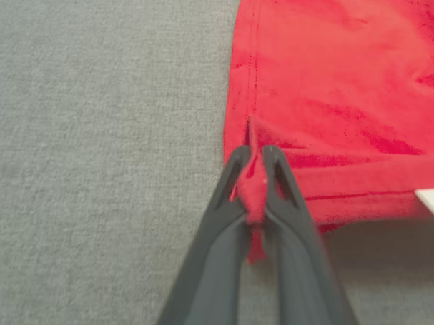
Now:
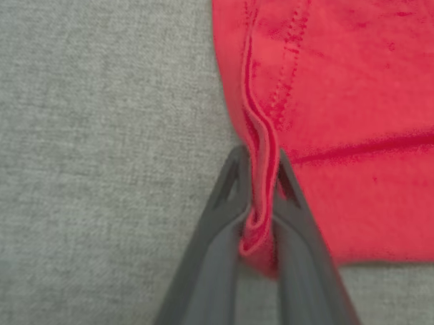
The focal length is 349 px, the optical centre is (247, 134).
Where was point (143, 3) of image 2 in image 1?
[100, 211]
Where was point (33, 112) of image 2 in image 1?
out of view
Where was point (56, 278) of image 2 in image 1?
out of view
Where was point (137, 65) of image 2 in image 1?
[97, 274]
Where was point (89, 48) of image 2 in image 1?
[57, 264]
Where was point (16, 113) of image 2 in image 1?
out of view
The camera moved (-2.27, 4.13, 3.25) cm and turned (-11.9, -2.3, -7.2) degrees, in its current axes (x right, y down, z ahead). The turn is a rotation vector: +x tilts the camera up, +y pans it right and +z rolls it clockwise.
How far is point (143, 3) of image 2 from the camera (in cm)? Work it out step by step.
Match in image 1: (100, 211)
Lens distortion: small
Corrected for the turn = (100, 211) rotated by (11.9, 2.3, 7.2) degrees = (115, 119)
Shift in y = 119 − 3 = 116 px
Pixels from centre = 119 − 134 = -15 px
Depth = (focal length × move down − pixels from centre × move ahead) ÷ shift = (349 × 4.13 − (-15) × 3.25) ÷ 116 = (1441.37 − (-48.75)) ÷ 116 = 1490.12 ÷ 116 = 12.8 cm
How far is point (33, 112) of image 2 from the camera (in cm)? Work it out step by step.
Match in image 1: out of view, so can't triangulate
Depth ≈ 10.2 cm
